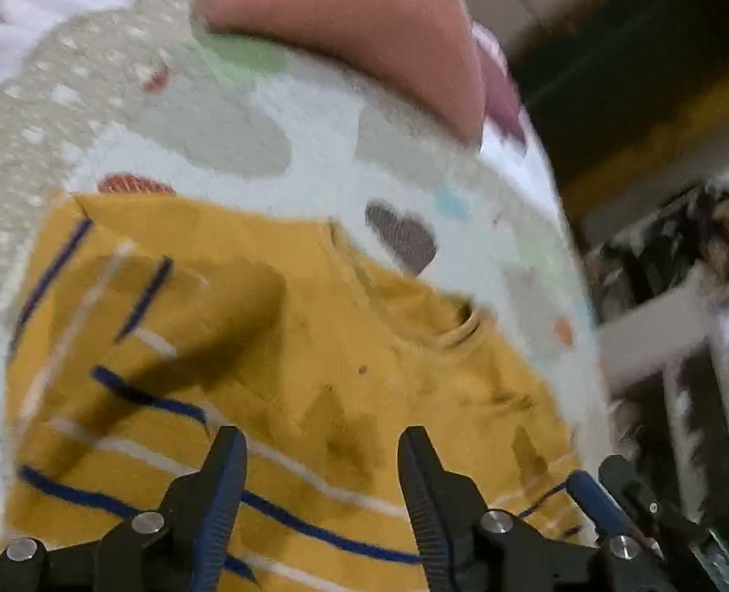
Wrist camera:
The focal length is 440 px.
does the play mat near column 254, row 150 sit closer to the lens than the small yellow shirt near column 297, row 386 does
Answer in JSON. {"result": false}
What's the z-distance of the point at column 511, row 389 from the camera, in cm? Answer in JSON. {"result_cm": 32.4}
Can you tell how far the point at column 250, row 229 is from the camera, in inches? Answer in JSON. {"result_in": 9.4}
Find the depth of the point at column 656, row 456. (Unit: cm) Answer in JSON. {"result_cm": 136.2}
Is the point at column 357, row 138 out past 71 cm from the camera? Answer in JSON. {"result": false}
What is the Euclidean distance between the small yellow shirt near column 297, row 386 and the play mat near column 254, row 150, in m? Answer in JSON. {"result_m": 0.175}
